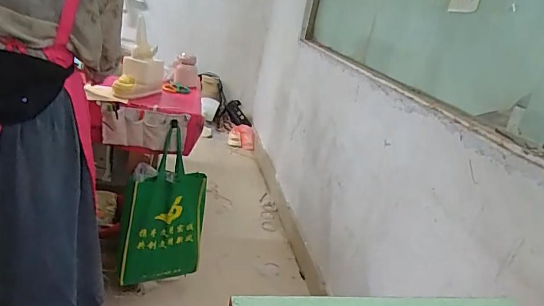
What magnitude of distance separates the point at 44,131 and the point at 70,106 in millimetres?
94

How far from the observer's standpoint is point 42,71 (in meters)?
0.926

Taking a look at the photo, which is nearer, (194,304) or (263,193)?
(194,304)

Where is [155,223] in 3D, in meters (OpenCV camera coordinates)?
(-0.406, 0.245, 1.446)

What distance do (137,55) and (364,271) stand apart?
1.095m

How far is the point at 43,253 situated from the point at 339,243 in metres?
1.072

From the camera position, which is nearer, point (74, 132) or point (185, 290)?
point (74, 132)

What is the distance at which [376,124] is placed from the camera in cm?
154.1

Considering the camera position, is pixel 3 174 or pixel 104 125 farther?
pixel 104 125

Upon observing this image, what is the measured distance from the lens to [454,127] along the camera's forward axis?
1.049m

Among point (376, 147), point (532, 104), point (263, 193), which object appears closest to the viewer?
point (532, 104)

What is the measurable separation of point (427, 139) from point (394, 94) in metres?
0.309

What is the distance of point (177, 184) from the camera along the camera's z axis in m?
1.462

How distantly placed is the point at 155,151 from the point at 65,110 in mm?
421

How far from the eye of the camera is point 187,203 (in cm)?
148.3

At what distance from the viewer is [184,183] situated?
4.821 ft

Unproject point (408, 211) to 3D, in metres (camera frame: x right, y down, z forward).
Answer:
(0.402, 0.174, 1.221)

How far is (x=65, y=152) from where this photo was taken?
1.014m

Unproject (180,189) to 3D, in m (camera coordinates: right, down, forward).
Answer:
(-0.324, 0.130, 1.468)

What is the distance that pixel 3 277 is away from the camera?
105.4 cm

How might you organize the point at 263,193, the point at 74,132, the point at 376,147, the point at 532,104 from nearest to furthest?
the point at 532,104
the point at 74,132
the point at 376,147
the point at 263,193

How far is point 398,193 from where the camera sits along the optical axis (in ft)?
4.272

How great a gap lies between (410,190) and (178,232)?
81.0 cm
